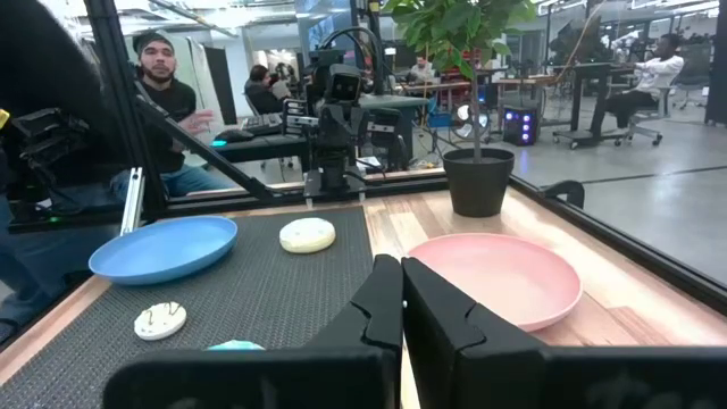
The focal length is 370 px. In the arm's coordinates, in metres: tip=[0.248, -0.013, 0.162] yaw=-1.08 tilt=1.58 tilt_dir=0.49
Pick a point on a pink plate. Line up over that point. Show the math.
Pink plate: pixel (518, 278)
Where the gripper would land: below the image
Gap right in the image: about 0.164 m
Gap up in the image: about 0.279 m
Image right, in the arm's axes = (cos(yaw), sin(yaw)) = (cos(-1.08), sin(-1.08)) = (0.471, -0.882)
Image up, in the arm's axes = (-sin(yaw), cos(yaw)) = (0.882, 0.471)
Move = gap right * image right + gap up * image up = 0.164 * (0.471, -0.882) + 0.279 * (0.882, 0.471) = (0.323, -0.013) m
New position = tip + move = (0.248, -0.013) + (0.323, -0.013) = (0.571, -0.026) m
Distance to move = sqrt(0.323^2 + (-0.013)^2) = 0.323 m
Already lined up (within 0.02 m)? 0.323 >= 0.02, so no
